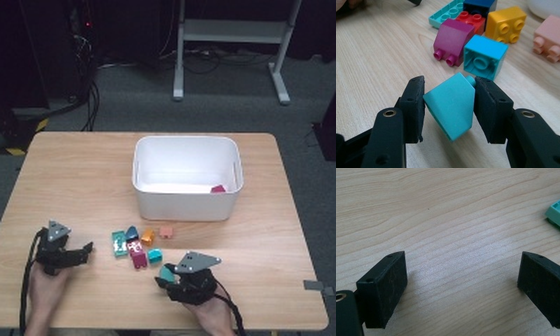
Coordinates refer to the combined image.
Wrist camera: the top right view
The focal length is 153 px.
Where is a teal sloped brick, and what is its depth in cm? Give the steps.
Location: (451, 103)
Opposite edges: (443, 81), (471, 124)
Apparent size = √((471 - 443)² + (124 - 81)²) = 51 px
True size ≈ 3.0 cm
Distance from the camera = focal length · true size / apparent size = 153 · 3.0 / 51 = 9.0 cm
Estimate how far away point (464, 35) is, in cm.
14.1
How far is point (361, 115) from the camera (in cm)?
13.9
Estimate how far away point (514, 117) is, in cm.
6.8
